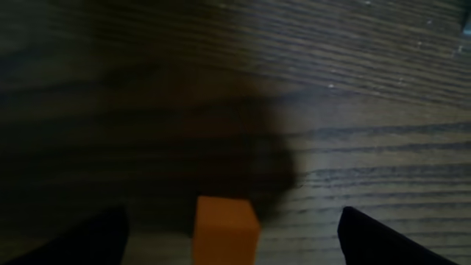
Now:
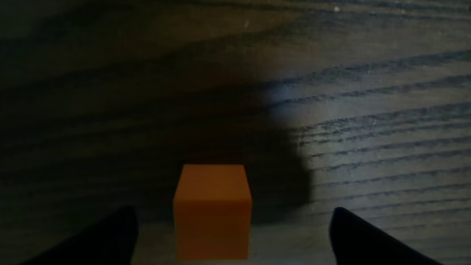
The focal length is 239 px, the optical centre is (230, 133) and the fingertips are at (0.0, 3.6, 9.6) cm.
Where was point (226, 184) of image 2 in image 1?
[237, 214]
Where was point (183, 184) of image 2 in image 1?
[202, 211]
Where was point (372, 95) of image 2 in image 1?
[356, 152]
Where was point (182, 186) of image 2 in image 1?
[201, 213]
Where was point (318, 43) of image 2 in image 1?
[315, 109]
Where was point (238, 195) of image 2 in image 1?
[248, 224]
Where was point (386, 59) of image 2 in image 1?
[367, 126]
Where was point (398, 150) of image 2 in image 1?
[376, 198]
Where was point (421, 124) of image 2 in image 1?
[392, 179]
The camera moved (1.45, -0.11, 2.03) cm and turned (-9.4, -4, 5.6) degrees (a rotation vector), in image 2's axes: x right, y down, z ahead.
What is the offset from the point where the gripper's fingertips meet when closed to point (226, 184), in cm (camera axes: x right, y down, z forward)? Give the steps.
Same point in image 1: (237, 214)
Lens distortion: small
With the camera's turn undone = (237, 214) rotated by (9.4, 4, -5.6) degrees = (259, 171)
Parallax in x = 259 − 226 = 33 px
Pixels from centre = 259 − 230 = 29 px
Depth = (focal length × move right − pixels from centre × move ahead) / parallax = (239 × 1.45 − 29 × 2.03) / 33 = (346.55 − 58.87) / 33 = 287.68 / 33 = 8.7 cm
Right of the camera = (x − centre x) × depth / focal length = (226 − 230) × 8.7 / 239 = -0.1 cm
Down from the camera = (y − centre y) × depth / focal length = (184 − 133) × 8.7 / 239 = 1.9 cm
Offset = (right, down, depth) − fingertips = (-0.1, 1.9, 8.7) − (0.0, 3.6, 9.6) = (-0.1, -1.7, -0.9) cm
Between the fingers? no
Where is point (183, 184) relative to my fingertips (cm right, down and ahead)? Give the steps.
Same point in image 1: (202, 211)
Lens distortion: small
With the camera's turn undone = (202, 211) rotated by (9.4, 4, -5.6) degrees = (225, 171)
Parallax in x = 225 − 183 = 42 px
Pixels from centre = 225 − 230 = -5 px
Depth = (focal length × move right − pixels from centre × move ahead) / parallax = (239 × 1.45 − (-5) × 2.03) / 42 = (346.55 − (-10.15)) / 42 = 356.7 / 42 = 8.5 cm
Right of the camera = (x − centre x) × depth / focal length = (183 − 230) × 8.5 / 239 = -1.7 cm
Down from the camera = (y − centre y) × depth / focal length = (184 − 133) × 8.5 / 239 = 1.8 cm
Offset = (right, down, depth) − fingertips = (-1.7, 1.8, 8.5) − (0.0, 3.6, 9.6) = (-1.7, -1.8, -1.1) cm
Between the fingers? no
